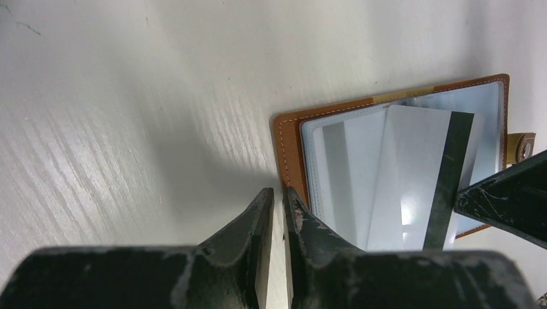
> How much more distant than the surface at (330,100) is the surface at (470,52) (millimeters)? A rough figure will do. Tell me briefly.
My estimate is 26 millimeters.
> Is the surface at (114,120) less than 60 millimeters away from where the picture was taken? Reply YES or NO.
NO
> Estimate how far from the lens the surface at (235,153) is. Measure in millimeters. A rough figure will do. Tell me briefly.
Close to 137 millimeters.
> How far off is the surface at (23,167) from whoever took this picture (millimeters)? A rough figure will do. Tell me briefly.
It's about 111 millimeters away.
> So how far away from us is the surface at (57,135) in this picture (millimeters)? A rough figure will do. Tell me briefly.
Estimated at 113 millimeters.
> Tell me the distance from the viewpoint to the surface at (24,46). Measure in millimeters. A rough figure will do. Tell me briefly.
Close to 105 millimeters.
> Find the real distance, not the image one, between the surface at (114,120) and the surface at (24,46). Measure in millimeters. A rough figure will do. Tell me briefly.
It's about 37 millimeters.
